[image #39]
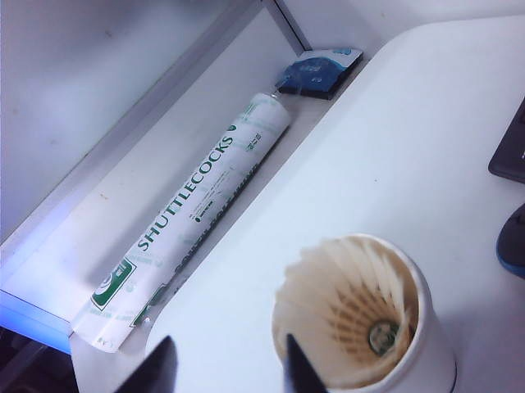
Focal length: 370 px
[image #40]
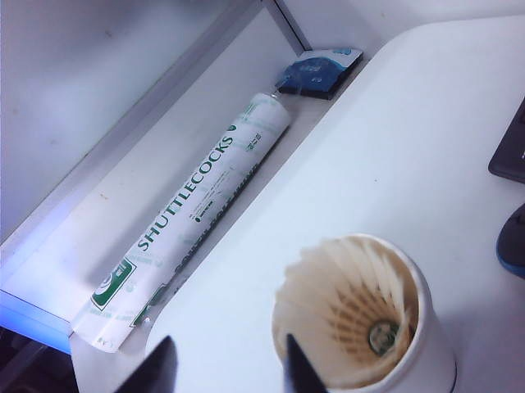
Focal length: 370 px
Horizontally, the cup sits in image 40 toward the right.
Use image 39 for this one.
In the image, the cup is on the right.
